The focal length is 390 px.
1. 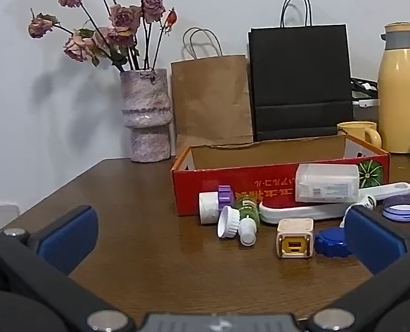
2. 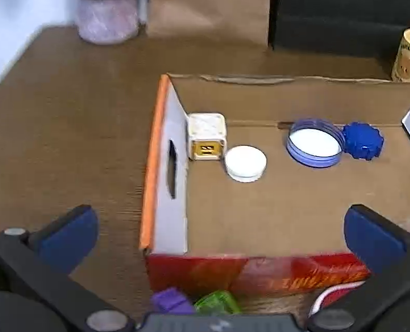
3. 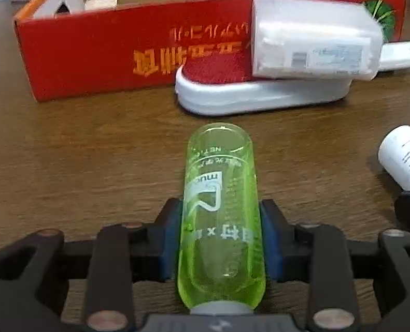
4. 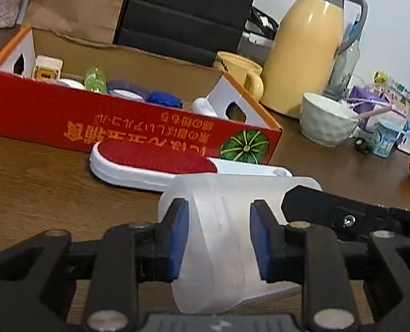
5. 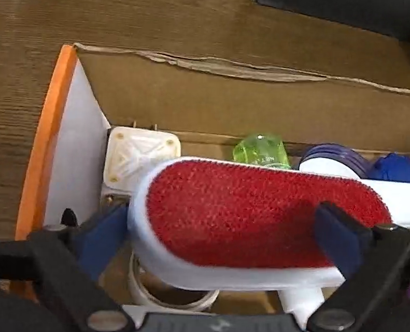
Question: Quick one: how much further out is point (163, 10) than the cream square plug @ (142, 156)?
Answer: Approximately 14 cm

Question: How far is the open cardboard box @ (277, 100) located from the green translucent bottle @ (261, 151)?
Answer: Approximately 3 cm

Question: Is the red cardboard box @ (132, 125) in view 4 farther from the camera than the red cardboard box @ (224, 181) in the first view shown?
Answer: No

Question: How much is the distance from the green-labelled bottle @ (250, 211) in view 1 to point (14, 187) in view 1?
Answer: Approximately 98 cm

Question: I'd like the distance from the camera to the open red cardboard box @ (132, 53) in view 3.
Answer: Approximately 28 cm

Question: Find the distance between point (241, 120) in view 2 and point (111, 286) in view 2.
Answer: Approximately 25 cm

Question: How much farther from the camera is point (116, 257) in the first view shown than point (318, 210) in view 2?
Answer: 8 cm

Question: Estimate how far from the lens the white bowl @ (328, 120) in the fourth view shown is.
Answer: Approximately 65 cm

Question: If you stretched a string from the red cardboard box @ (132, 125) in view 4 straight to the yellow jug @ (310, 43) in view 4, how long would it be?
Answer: Approximately 47 cm

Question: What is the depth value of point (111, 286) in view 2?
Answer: Approximately 31 cm

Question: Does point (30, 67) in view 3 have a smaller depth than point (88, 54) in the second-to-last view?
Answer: Yes

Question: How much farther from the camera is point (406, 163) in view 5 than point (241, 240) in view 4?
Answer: 12 cm

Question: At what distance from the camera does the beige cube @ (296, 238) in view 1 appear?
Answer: Approximately 41 cm

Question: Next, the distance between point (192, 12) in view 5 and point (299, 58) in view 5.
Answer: Approximately 11 cm

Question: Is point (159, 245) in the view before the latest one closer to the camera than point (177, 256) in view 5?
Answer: Yes

